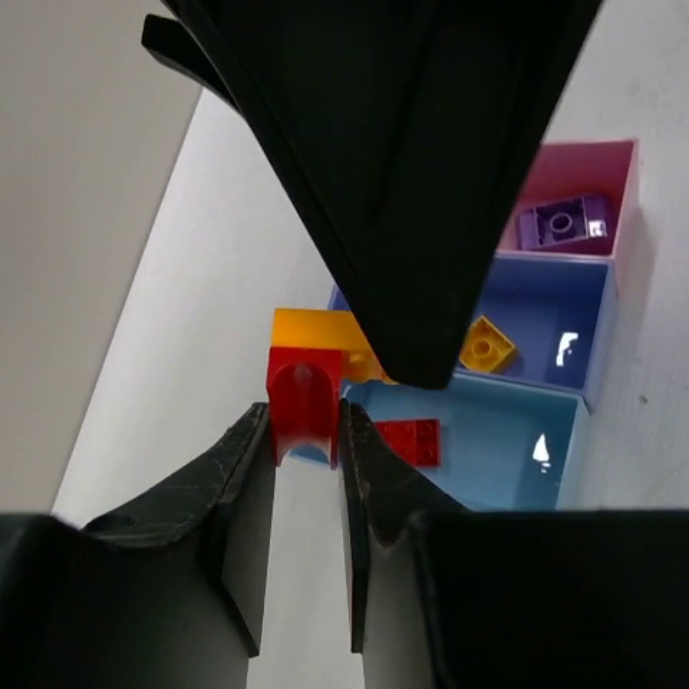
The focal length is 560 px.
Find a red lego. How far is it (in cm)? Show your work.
Location: (303, 376)
Endpoints: (270, 406), (338, 409)
Apparent size = √((338 - 270)² + (409 - 406)²) = 68 px
Real size ≈ 1.5 cm
Depth = focal length · real size / apparent size = 560 · 1.5 / 68 = 12.4 cm
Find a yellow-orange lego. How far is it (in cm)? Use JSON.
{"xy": [488, 352], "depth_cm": 37.0}
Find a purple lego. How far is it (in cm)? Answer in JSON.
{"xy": [556, 226], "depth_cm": 37.1}
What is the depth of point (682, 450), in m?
0.32
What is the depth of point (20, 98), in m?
0.48
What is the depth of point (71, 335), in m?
0.55
